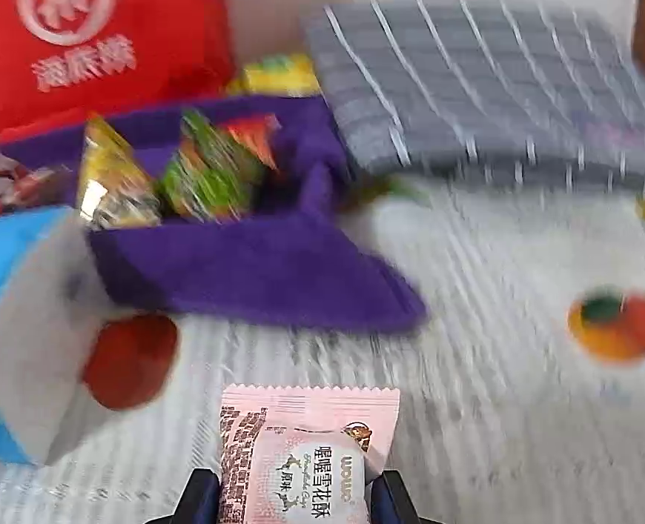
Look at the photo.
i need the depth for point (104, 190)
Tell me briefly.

From where the picture was taken, point (104, 190) is about 20.3cm away.

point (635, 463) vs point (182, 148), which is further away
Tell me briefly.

Of point (635, 463) and point (182, 148), the one with the larger depth is point (182, 148).

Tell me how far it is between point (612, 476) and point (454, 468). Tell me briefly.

The actual distance between point (612, 476) and point (454, 468) is close to 5.8cm.

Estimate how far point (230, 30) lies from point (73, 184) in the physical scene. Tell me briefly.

Between point (73, 184) and point (230, 30), the distance is 27.6cm.

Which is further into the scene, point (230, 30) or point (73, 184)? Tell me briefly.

Between point (230, 30) and point (73, 184), the one lying at greater depth is point (230, 30).

